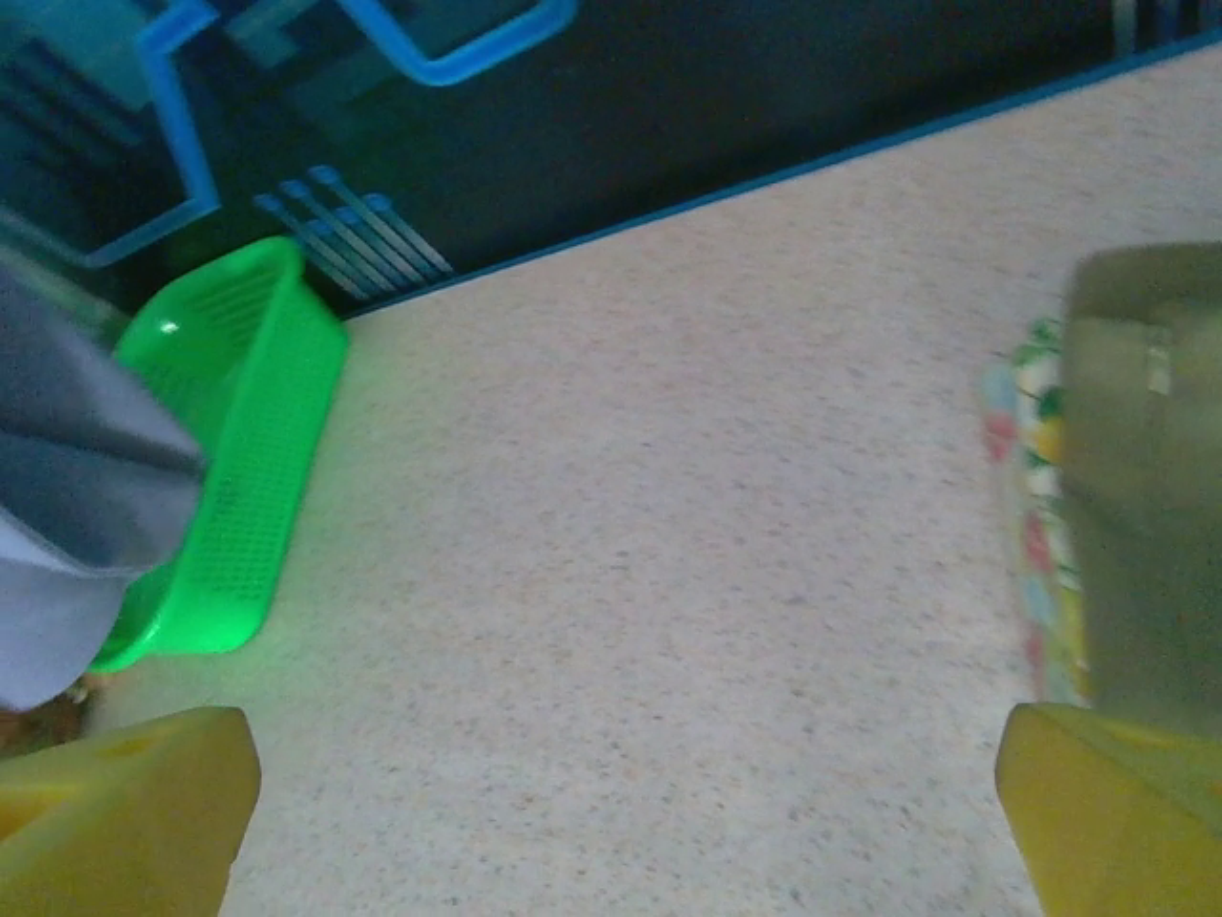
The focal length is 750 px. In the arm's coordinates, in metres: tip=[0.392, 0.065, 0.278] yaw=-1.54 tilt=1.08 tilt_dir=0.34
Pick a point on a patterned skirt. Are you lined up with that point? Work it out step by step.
Patterned skirt: at (1026, 526)
Spot straight below the gripper: (962, 853)
Gap right in the image ≈ 0.055 m
Gap up in the image ≈ 0.118 m
Image right, in the arm's axes = (cos(yaw), sin(yaw)) = (cos(-1.54), sin(-1.54)) = (0.031, -1.000)
Image up, in the arm's axes = (-sin(yaw), cos(yaw)) = (1.000, 0.031)
Move = gap right · image right + gap up · image up = 0.055 · (0.031, -1.000) + 0.118 · (1.000, 0.031) = (0.120, -0.051) m
Target = tip + move = (0.392, 0.065) + (0.120, -0.051) = (0.512, 0.014) m
Length of the move = √(0.120² + (-0.051)²) = 0.130 m
Lined up (within 0.02 m)? 0.130 ≥ 0.02, so no
